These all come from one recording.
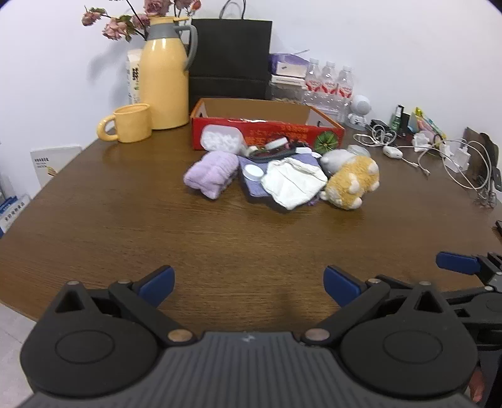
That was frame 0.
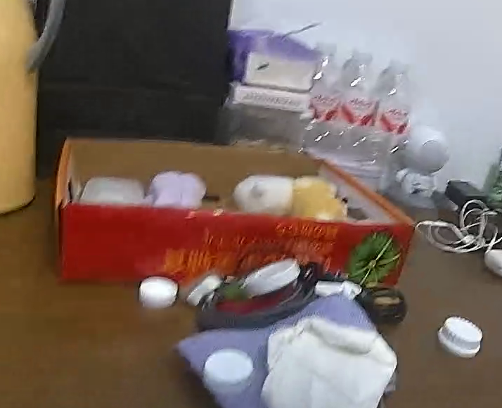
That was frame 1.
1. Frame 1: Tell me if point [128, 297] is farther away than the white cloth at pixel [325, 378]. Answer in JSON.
{"estimate": true}
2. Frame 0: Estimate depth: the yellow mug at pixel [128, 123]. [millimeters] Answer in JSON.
{"estimate_mm": 463}
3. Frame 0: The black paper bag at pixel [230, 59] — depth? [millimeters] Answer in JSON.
{"estimate_mm": 598}
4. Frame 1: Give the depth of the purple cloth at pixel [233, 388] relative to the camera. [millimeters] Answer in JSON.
{"estimate_mm": 289}
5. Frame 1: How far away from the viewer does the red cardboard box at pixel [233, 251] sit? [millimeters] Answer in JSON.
{"estimate_mm": 446}
